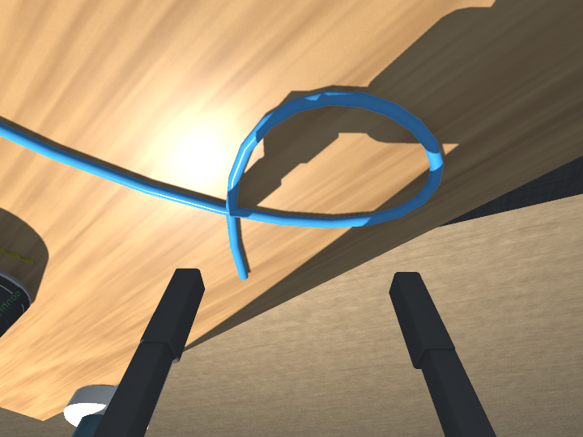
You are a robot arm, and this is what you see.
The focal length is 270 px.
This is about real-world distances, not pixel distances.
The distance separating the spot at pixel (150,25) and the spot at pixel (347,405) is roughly 2.660 m.
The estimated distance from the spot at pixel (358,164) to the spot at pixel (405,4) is 0.065 m.
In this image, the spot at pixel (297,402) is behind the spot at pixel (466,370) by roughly 0.374 m.
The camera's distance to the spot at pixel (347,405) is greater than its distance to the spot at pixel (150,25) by 2.083 m.
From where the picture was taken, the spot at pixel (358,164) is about 0.139 m away.
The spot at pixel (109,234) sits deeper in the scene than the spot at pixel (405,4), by 0.070 m.
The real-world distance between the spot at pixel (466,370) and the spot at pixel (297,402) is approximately 1.262 m.
